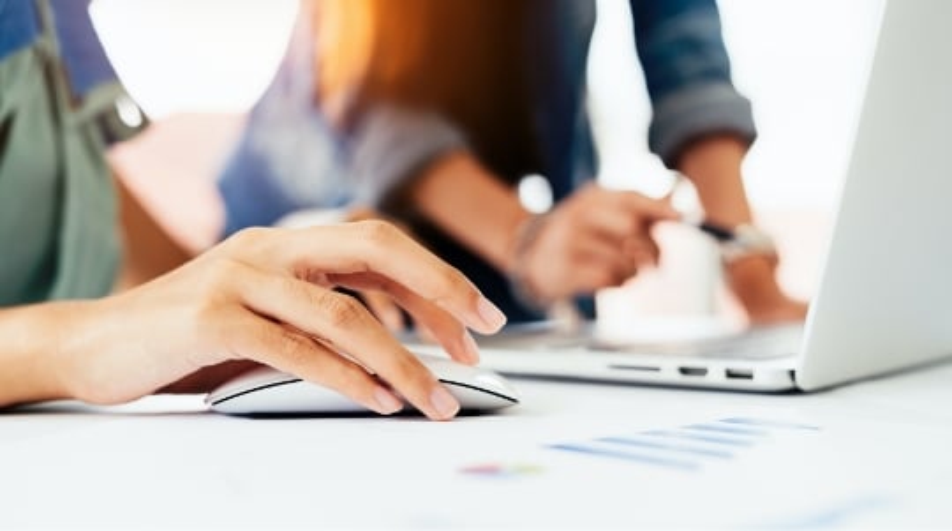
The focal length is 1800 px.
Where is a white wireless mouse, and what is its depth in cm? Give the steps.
Pixel: (328, 401)
Edges: (205, 397), (512, 387)
Size in pixels = √((512 − 205)² + (397 − 387)²) = 307 px
Actual size ≈ 10.8 cm
Distance = focal length × actual size / size in pixels = 1800 × 10.8 / 307 = 63.3 cm
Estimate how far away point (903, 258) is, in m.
0.690
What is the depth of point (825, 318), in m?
0.646
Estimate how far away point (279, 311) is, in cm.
62.0
